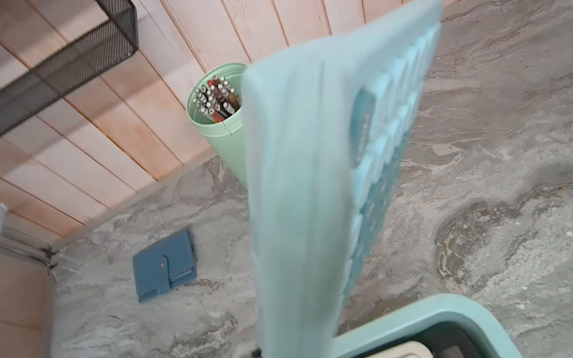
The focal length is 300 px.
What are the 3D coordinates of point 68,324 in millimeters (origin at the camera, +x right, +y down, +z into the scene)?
(-364, 228, 487)

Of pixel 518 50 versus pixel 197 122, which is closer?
pixel 197 122

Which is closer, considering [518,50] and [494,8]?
[518,50]

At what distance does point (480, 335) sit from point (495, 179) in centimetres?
24.2

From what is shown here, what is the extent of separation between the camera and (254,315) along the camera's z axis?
1.278 ft

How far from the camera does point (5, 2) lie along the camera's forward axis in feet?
1.19

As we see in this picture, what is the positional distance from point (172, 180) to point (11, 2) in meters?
0.30

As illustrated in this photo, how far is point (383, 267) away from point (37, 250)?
0.65 metres

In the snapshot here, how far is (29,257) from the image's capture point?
577 mm

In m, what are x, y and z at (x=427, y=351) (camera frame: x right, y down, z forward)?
(0.097, 0.113, 0.203)

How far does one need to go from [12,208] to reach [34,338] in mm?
221

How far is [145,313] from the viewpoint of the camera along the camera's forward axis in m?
0.45

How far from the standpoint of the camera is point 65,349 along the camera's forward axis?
1.528 ft

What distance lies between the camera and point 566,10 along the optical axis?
45.8cm

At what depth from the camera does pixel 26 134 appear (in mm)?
465

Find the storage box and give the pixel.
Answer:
[467,312]

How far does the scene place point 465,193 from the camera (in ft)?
1.23

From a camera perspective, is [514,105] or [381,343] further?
[514,105]

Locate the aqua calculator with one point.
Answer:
[305,200]
